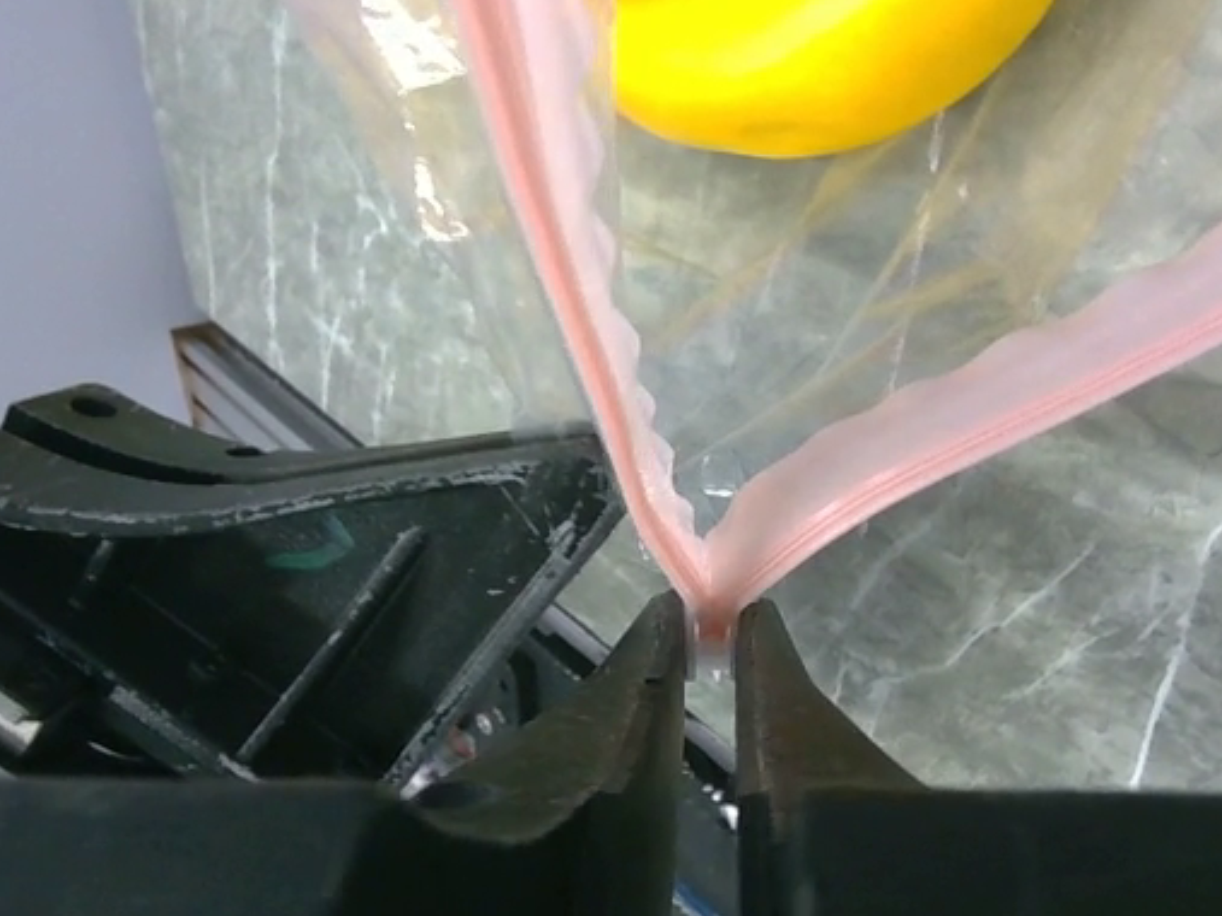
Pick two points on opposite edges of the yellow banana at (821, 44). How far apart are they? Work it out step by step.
Physical size ~ 7.0 cm
Edges: (618, 44), (1018, 44)
Size in the image = 1018 - 618 = 400 px
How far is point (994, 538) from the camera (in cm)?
21.3
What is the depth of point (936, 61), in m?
0.147
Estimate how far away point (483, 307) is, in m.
0.321
